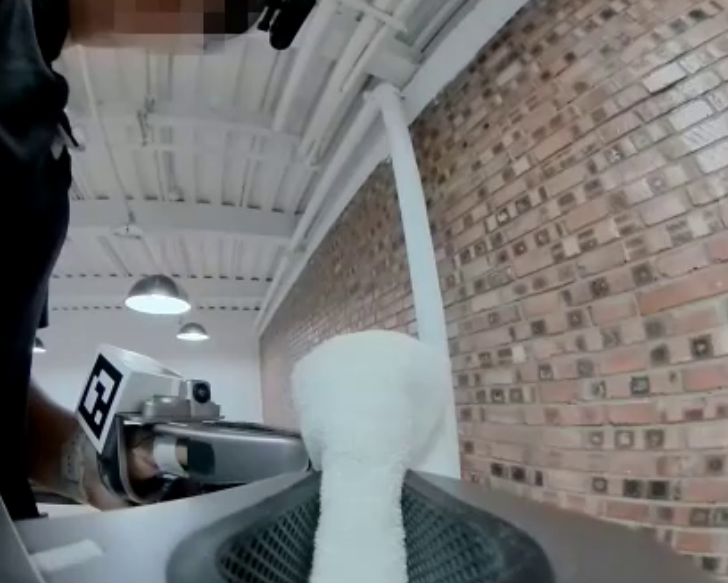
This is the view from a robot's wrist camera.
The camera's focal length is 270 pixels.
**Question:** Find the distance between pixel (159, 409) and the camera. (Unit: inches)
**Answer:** about 6.4in

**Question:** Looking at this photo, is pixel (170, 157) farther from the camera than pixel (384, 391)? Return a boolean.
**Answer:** true

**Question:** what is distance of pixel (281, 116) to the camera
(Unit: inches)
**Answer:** about 51.0in

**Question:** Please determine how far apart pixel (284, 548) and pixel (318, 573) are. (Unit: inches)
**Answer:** about 0.8in

